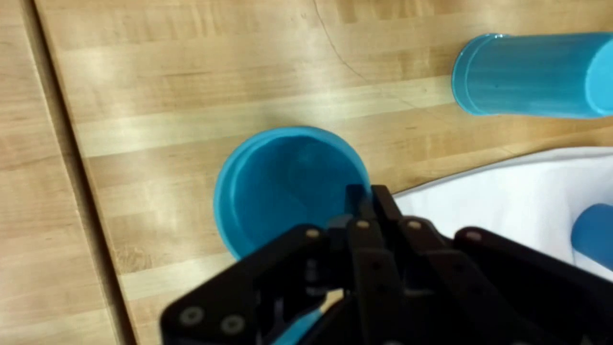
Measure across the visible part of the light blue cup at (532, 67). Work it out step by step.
Physical size ≈ 5.9 cm
Edge pixels: (532, 36), (532, 114)
Size in the image = 114 − 36 = 78 px
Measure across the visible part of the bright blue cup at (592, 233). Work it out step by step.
Physical size ≈ 6.0 cm
Edge pixels: (592, 206), (592, 259)
Size in the image = 259 − 206 = 53 px
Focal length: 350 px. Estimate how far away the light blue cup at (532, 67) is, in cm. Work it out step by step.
Distance = focal length × physical size ÷ size in the image = 350 × 5.9 ÷ 78 = 26.5 cm
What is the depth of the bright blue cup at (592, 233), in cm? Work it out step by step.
Distance = focal length × physical size ÷ size in the image = 350 × 6.0 ÷ 53 = 39.6 cm
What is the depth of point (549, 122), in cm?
36.5
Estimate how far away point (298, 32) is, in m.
0.29
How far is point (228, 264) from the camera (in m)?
0.32
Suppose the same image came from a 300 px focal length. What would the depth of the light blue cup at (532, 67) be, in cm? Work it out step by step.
Distance = focal length × physical size ÷ size in the image = 300 × 5.9 ÷ 78 = 22.7 cm
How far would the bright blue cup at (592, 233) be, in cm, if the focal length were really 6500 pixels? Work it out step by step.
Distance = focal length × physical size ÷ size in the image = 6500 × 6.0 ÷ 53 = 735.8 cm
